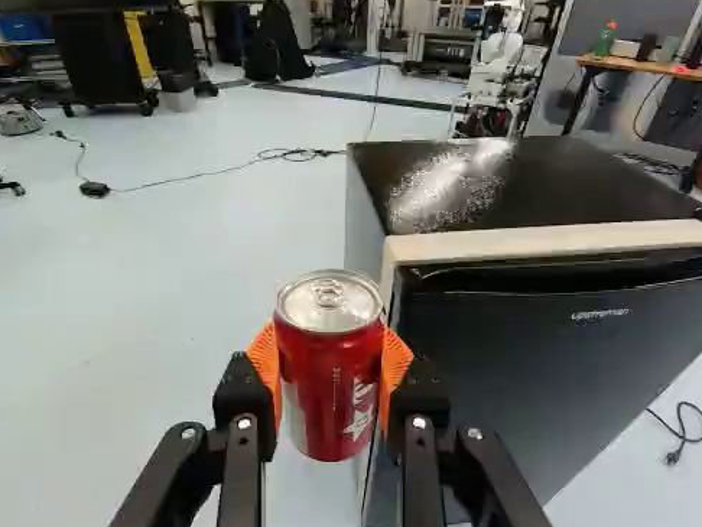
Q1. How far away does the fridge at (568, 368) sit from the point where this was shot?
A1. Approximately 465 millimeters.

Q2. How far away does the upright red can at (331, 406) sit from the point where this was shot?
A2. Approximately 180 millimeters.

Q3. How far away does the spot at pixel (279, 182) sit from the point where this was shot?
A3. Approximately 2408 millimeters.

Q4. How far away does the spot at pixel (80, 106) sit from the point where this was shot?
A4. Approximately 3886 millimeters.

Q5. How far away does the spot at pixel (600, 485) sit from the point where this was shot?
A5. Approximately 957 millimeters.

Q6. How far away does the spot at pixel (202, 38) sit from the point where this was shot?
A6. Approximately 6330 millimeters.

